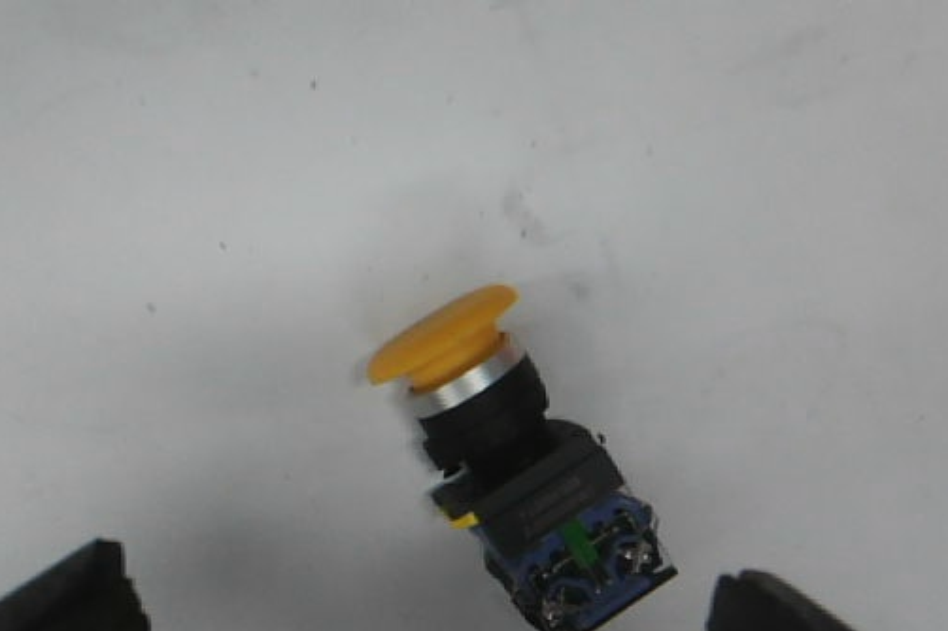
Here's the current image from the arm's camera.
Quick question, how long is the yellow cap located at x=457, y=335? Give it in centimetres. Along its longest axis, the yellow cap located at x=457, y=335 measures 3.4 cm.
